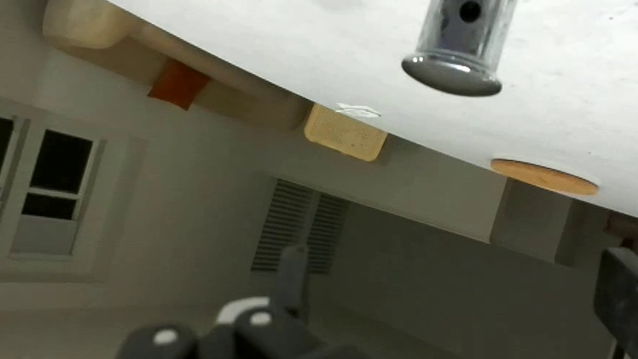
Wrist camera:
Q: Camera-wise, pixel [629, 304] or pixel [437, 297], which is closer?
A: Pixel [629, 304]
Q: Between pixel [61, 353] and pixel [121, 230], which is further from where the shot was taken?
A: Pixel [121, 230]
Q: Pixel [3, 301] — depth? Roughly is fine.
A: About 5.5 meters
Q: Pixel [35, 153] is how far from pixel [437, 297]? Roughly is fine.
A: About 5.4 meters
Q: Pixel [35, 153] closer than 3 meters to the lens?
A: Nope
